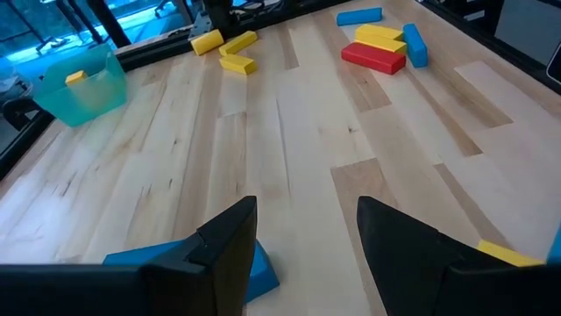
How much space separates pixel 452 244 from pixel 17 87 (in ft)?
15.324

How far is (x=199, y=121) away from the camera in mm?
409

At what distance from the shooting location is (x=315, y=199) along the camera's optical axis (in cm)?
26.1

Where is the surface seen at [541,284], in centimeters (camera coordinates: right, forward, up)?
(3.5, 3.9, -1.7)

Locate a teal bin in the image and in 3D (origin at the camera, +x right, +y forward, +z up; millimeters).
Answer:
(83, 88), at (-340, 480, 124)

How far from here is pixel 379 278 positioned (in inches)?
3.44

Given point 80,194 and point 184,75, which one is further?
point 184,75

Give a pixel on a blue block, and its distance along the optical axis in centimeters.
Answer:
[262, 269], 19.6 centimeters

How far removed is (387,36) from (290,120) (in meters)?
0.197

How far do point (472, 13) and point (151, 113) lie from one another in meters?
0.685

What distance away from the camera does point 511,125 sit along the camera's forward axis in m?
0.259

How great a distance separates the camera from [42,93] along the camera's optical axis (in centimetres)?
48.0

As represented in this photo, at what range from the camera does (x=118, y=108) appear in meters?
0.514

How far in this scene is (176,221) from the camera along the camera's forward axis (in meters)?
0.287

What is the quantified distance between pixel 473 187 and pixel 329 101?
191 millimetres

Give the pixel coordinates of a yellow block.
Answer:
(503, 254)

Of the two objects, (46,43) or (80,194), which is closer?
(80,194)

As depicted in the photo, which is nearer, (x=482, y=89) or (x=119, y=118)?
(x=482, y=89)

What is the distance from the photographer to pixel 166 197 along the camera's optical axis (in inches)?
12.47

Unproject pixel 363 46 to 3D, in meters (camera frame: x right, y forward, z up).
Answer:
(0.115, 0.404, 0.164)
